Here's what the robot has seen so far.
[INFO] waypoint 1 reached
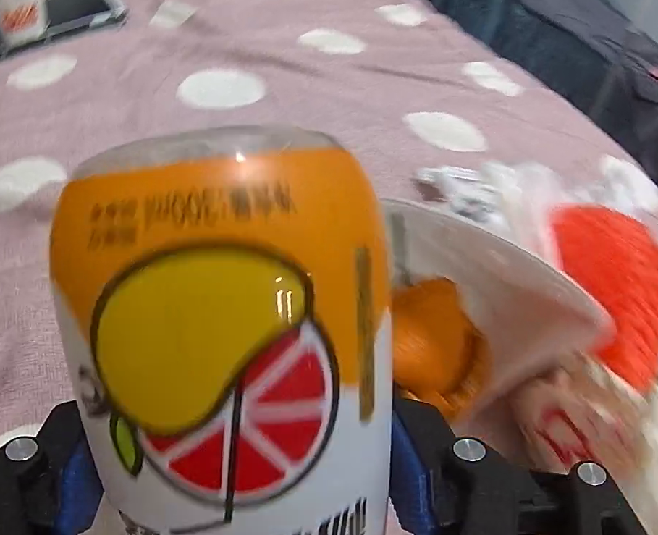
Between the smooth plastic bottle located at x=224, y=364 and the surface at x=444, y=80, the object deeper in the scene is the surface at x=444, y=80.
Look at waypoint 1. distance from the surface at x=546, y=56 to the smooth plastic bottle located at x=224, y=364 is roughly 111.8 cm
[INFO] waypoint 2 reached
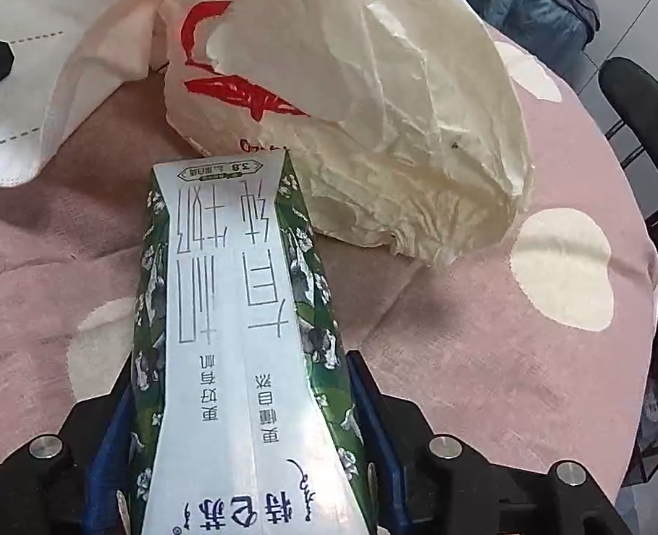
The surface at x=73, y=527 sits 5.6 cm from the camera.
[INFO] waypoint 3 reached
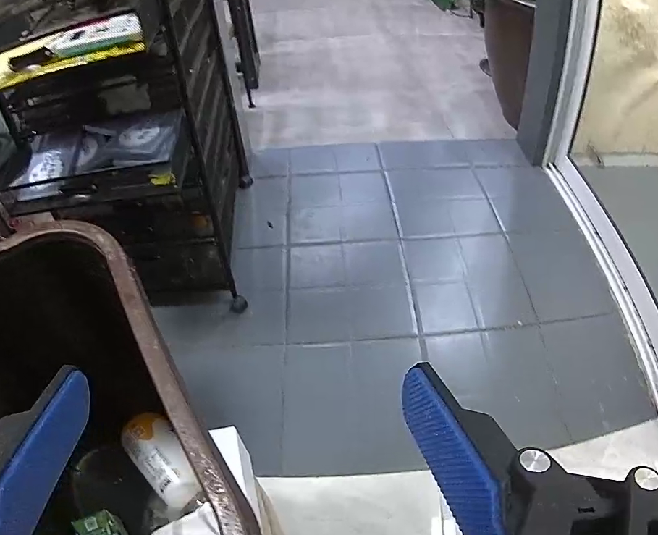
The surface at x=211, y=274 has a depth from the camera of 97.9 cm.
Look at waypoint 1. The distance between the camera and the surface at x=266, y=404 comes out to 6.6 cm.
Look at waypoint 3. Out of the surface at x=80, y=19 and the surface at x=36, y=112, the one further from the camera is the surface at x=36, y=112.
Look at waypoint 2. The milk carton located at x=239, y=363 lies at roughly 8.9 cm from the camera.
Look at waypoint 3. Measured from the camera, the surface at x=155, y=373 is 20.2 cm away.
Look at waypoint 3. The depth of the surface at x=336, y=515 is 67.2 cm.
